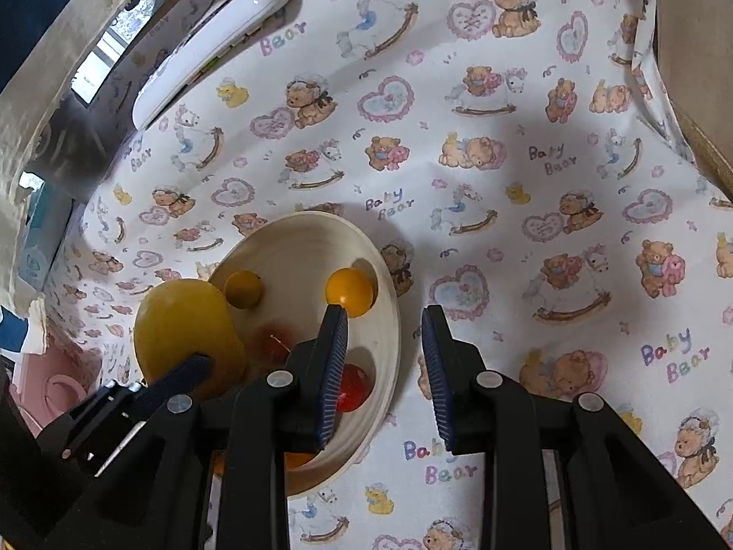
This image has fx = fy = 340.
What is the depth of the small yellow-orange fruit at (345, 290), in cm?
19.3
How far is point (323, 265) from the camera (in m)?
0.223
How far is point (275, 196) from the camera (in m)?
0.253
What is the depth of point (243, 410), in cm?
6.5
